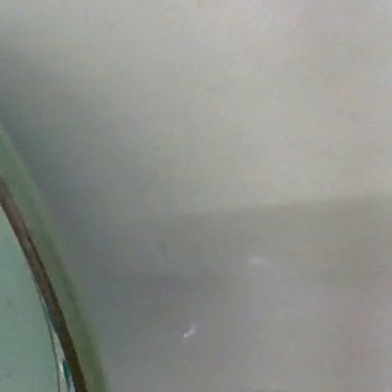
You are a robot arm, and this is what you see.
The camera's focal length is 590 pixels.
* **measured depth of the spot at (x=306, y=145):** 4 inches
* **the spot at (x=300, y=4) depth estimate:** 4 inches
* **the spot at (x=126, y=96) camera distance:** 5 inches
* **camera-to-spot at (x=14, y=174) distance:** 3 inches
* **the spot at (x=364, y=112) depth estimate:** 4 inches
